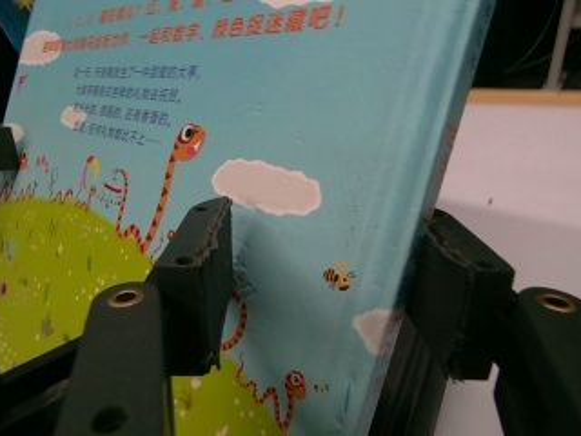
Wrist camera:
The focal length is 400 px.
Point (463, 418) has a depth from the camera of 19.0 centimetres.
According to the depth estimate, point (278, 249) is 9.6 centimetres from the camera.
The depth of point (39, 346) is 18.0 centimetres.
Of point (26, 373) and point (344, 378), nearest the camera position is point (26, 373).
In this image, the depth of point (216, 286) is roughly 8.1 centimetres.
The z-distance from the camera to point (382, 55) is 8.6 centimetres.
